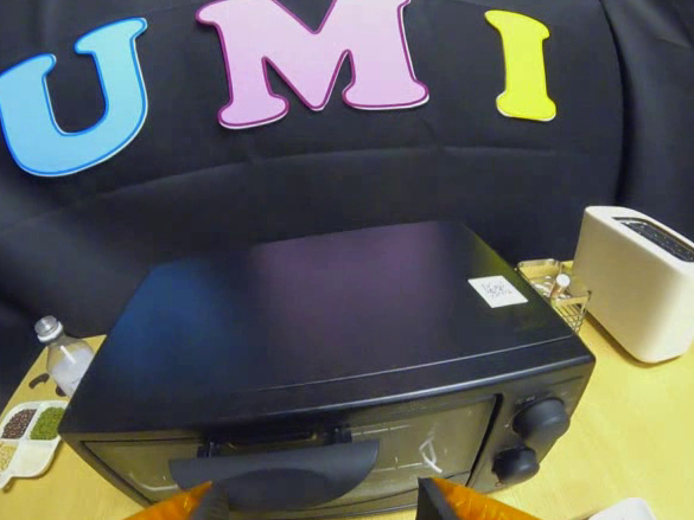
Query: how far away is the spot at (560, 454) from the black toaster oven at (329, 353)
[mm]
Result: 265
Query: What's the z-distance of the black toaster oven at (329, 353) from the camera in mm?
Result: 196
Query: does the white pop-up toaster at (643, 282) exceed 600 millimetres in distance from the camera
Result: no
Query: depth from camera for the spot at (560, 454)
[mm]
Result: 276
